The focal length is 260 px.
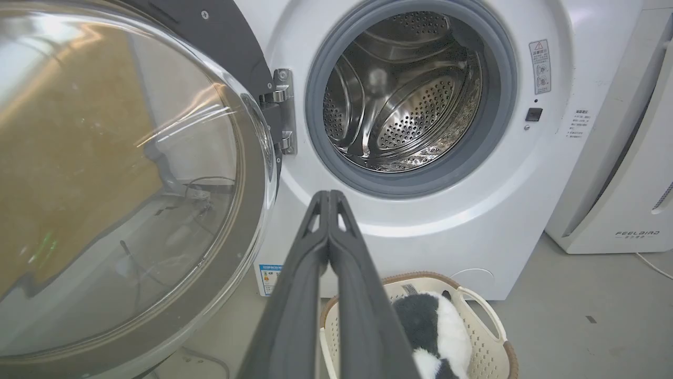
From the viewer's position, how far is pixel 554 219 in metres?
0.82

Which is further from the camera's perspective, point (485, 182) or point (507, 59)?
point (485, 182)

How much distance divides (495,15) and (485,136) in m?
0.18

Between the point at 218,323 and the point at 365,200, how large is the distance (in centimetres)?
46.5

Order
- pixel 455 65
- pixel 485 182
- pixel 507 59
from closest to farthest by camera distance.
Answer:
1. pixel 507 59
2. pixel 485 182
3. pixel 455 65

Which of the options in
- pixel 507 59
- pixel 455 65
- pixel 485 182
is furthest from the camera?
pixel 455 65

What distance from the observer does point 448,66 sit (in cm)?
67.7

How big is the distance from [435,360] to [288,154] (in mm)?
431

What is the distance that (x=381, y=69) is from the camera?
28.98 inches

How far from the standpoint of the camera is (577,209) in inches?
28.97

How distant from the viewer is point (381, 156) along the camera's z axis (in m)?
0.82

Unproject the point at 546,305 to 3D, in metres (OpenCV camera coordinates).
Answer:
(0.548, 0.315, 0.636)

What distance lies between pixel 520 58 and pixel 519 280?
0.62 metres

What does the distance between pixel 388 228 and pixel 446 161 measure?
174 mm

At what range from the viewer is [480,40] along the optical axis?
371 mm

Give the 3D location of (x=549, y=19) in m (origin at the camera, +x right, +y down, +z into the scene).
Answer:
(0.307, -0.232, 0.344)

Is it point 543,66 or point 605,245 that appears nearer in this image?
point 543,66

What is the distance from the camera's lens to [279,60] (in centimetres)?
39.3

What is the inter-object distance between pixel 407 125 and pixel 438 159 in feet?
0.96

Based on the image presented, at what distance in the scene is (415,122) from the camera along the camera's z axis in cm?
75.5

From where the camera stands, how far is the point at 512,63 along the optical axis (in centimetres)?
37.5

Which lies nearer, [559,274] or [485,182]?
[485,182]

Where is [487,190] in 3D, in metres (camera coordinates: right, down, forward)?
(0.294, 0.015, 0.486)
